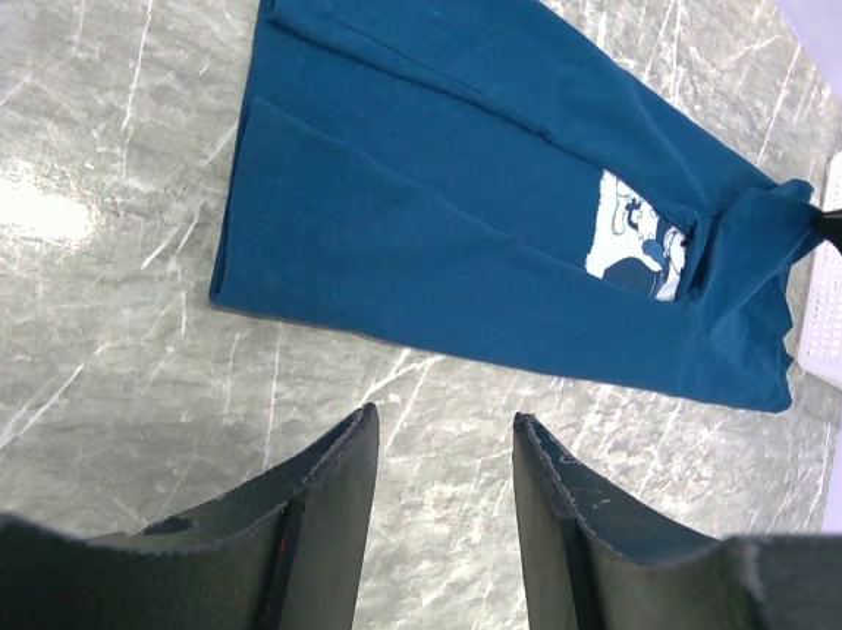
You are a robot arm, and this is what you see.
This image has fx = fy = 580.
Question: Is the target, the blue cloth located at x=429, y=147, left or right of where the fingers are? Reply in plain English.
Answer: Looks like left.

Question: Ignoring left-right and up-down, how far ahead of the fingers along the tool axis is the blue cloth located at x=429, y=147? Reply in plain English.
Answer: The blue cloth located at x=429, y=147: 23.2 cm.

